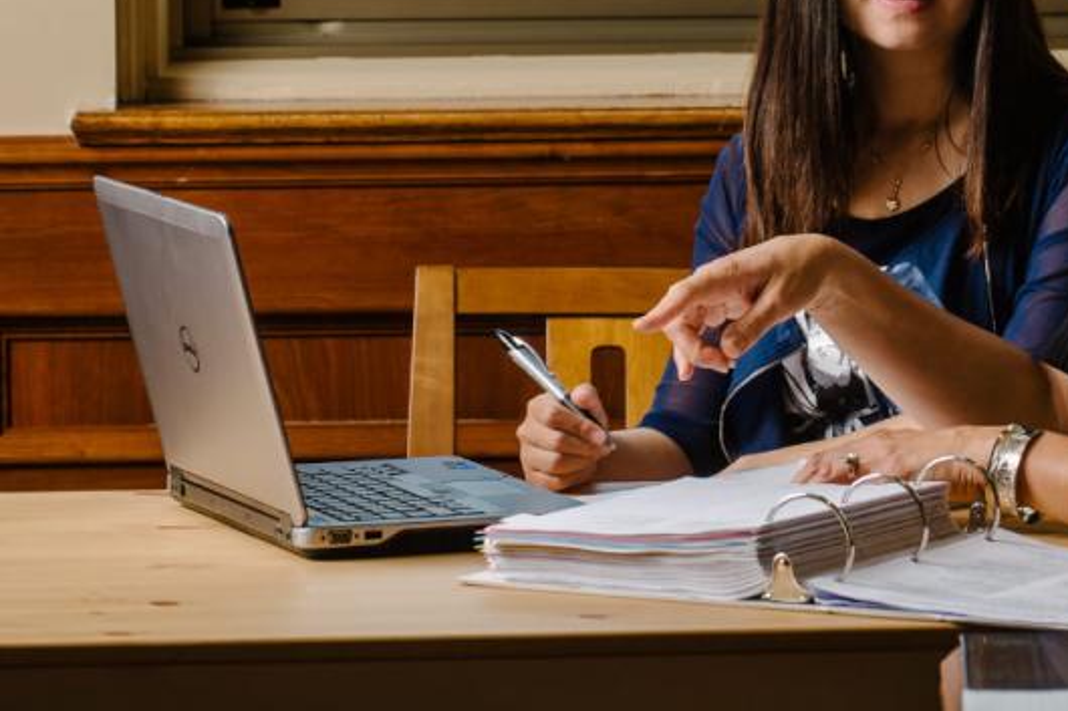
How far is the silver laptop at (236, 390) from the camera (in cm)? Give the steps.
Edges: (94, 177), (507, 517)
Physical size ≈ 31.3 cm
Apparent size = √((507 − 94)² + (517 − 177)²) = 535 px
Focal length ≈ 4880 px
Depth = focal length × physical size / apparent size = 4880 × 31.3 / 535 = 285.5 cm
